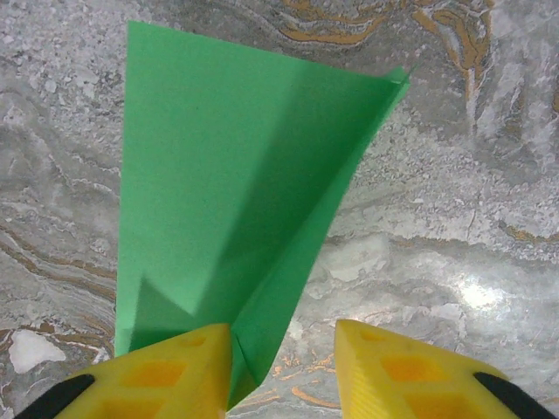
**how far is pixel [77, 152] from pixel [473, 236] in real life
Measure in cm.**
About 14.9cm.

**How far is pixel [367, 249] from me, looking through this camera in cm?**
About 12.8cm.

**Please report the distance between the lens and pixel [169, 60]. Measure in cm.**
Its depth is about 10.9cm.

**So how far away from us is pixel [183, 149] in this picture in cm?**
It's about 11.2cm away.

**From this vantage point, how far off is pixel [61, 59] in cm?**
Around 11.4cm.

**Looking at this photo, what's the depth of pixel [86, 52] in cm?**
Roughly 11.4cm from the viewpoint.

